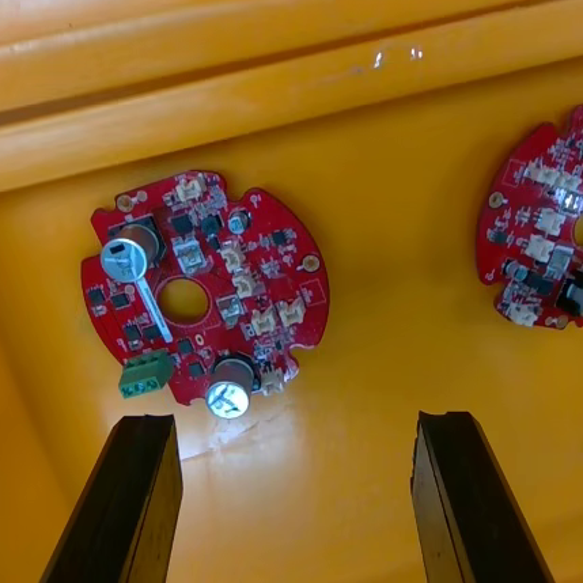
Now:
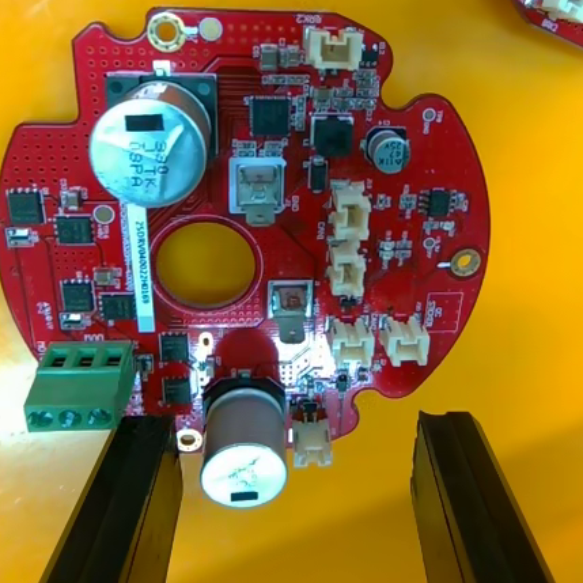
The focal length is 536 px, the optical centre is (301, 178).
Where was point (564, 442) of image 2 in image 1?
[560, 528]
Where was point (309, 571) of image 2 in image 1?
out of view
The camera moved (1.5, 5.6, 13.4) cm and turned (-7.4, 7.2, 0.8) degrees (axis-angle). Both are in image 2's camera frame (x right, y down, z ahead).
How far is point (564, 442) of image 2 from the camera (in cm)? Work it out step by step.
Same point in image 1: (560, 528)
Lens distortion: too large to triangulate
Depth ≈ 15.9 cm
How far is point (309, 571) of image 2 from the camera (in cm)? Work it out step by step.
Same point in image 1: out of view, so can't triangulate
Depth ≈ 15.0 cm
